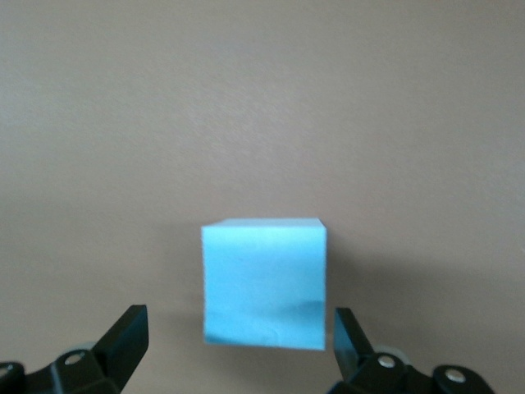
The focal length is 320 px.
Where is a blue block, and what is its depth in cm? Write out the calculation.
Location: (265, 264)
Endpoints: (204, 284), (325, 284)
Apparent span = 325 − 204 = 121 px
True span ≈ 6.0 cm
Distance from the camera = focal length × true span / apparent span = 320 × 6.0 / 121 = 15.9 cm
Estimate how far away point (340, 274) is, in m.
0.20
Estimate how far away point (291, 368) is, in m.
0.21
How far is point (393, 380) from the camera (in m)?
0.10
